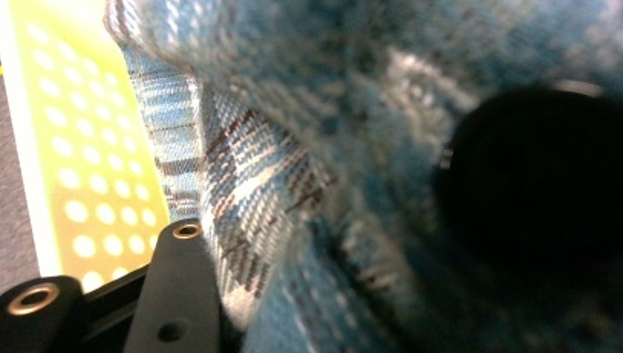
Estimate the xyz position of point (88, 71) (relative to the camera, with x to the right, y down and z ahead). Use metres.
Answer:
(-0.123, -0.058, 0.182)

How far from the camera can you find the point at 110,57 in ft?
0.668

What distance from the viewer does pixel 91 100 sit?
0.175m

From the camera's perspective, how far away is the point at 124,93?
0.209m

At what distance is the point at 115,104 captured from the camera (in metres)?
0.195

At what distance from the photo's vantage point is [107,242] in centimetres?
14.3

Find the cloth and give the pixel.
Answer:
(334,144)

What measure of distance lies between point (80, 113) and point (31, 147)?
0.044 metres

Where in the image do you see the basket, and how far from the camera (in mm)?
[81,181], 146 mm

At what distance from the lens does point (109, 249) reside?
0.463 ft

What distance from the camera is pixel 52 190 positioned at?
0.423 ft

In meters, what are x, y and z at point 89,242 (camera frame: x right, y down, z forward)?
(-0.090, 0.027, 0.135)

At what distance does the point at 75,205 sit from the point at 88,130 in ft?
0.149

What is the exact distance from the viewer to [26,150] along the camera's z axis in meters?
0.125

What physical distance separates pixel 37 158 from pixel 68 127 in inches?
1.27
